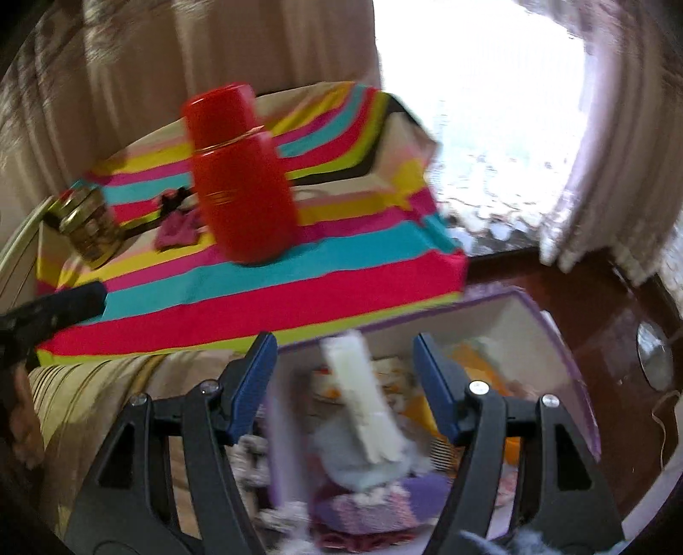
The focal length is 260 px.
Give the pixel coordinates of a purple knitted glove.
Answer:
(384, 508)

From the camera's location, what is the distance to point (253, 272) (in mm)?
331

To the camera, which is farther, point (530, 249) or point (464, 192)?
point (530, 249)

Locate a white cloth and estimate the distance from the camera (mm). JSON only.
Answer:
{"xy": [367, 393], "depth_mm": 206}

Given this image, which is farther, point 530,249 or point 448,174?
point 530,249

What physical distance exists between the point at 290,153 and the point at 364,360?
0.53m

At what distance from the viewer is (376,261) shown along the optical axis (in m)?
0.32

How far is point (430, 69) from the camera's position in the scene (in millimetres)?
544

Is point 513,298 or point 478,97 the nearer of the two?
point 513,298

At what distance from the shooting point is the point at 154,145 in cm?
54.0

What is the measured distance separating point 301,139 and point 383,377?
0.56 metres

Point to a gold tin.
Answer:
(86, 227)

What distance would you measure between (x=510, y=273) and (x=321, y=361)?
3.617ft

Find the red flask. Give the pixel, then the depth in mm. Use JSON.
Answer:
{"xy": [239, 178], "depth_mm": 259}

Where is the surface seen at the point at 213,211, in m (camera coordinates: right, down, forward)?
(-0.154, -0.065, 0.278)

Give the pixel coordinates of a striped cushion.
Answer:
(85, 384)

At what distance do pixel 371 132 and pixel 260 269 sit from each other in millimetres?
322

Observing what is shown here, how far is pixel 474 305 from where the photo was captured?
0.871ft

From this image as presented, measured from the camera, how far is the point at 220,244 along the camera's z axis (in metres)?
0.32

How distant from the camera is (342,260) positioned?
0.33 meters

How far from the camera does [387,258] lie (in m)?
0.33

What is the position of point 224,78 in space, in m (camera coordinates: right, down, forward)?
(-0.304, -0.477, 0.488)
